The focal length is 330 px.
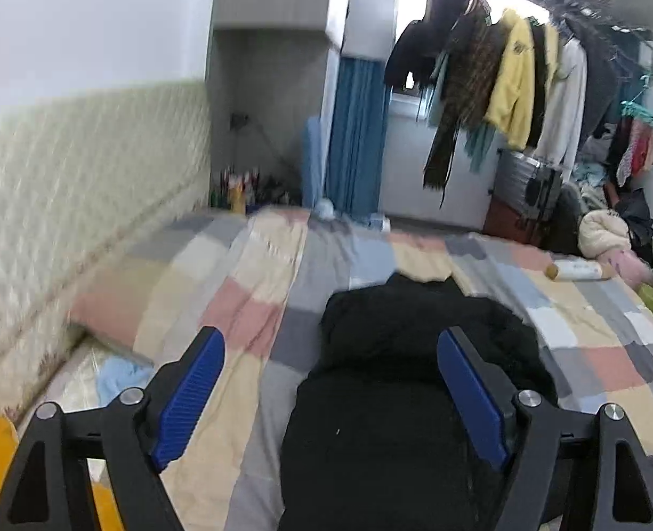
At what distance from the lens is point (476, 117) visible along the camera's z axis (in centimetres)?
123.3

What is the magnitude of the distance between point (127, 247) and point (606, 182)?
2.740 meters

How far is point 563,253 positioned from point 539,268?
117.4 cm

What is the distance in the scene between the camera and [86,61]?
51.8cm

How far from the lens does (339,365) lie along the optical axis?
58.1 cm

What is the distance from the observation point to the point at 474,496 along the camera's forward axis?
354mm

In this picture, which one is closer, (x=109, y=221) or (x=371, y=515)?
(x=371, y=515)

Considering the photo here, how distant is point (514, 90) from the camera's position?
116.8cm

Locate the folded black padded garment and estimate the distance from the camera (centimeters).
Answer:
[386,424], 48.9 centimeters

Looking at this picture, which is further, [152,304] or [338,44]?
[338,44]

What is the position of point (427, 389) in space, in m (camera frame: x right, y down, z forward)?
(0.186, 0.233, 0.561)

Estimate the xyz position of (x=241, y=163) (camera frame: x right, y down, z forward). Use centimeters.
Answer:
(-43.0, -51.1, 156.7)

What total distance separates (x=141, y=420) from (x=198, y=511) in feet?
1.483

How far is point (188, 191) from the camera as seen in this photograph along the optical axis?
1044mm

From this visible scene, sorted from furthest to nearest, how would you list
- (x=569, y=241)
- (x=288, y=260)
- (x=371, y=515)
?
(x=569, y=241) → (x=288, y=260) → (x=371, y=515)

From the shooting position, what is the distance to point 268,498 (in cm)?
38.9

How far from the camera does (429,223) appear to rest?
8.482 feet

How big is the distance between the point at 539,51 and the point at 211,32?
4.746ft
